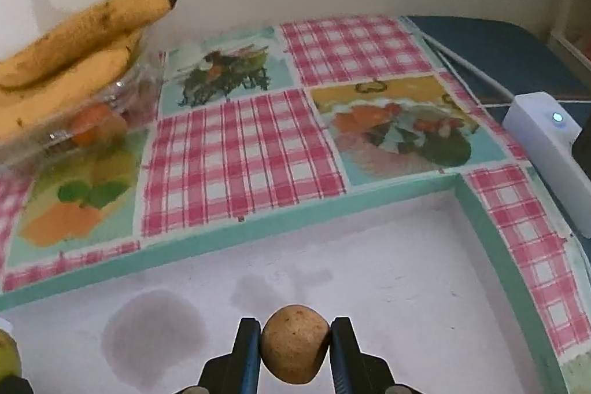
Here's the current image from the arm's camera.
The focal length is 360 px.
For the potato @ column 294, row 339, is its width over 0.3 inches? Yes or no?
yes
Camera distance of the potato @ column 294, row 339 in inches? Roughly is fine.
4 inches
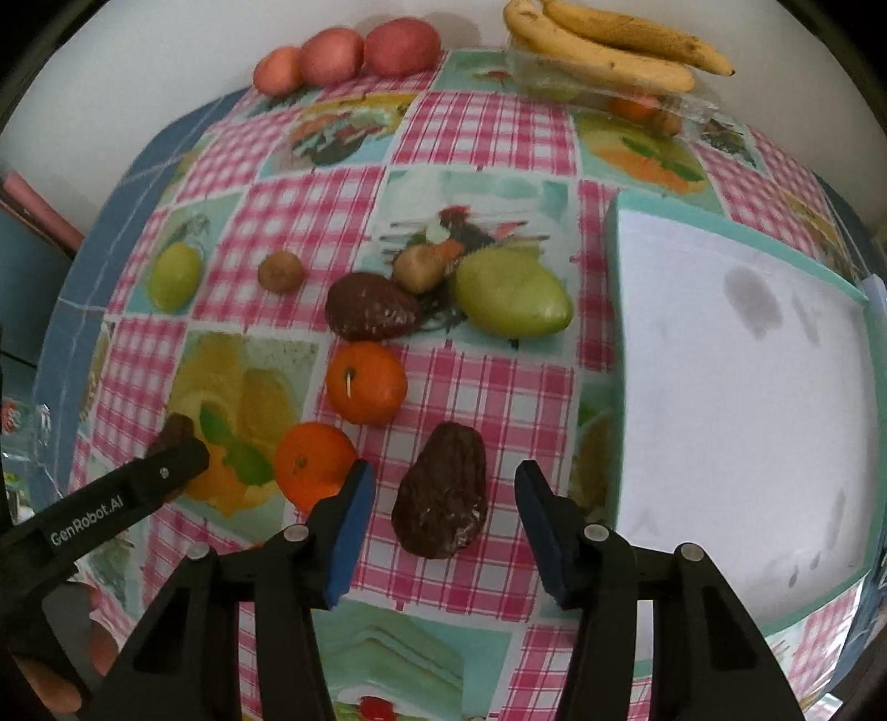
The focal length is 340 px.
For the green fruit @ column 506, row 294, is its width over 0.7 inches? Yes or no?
yes
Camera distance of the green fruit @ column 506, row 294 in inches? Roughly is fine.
5 inches
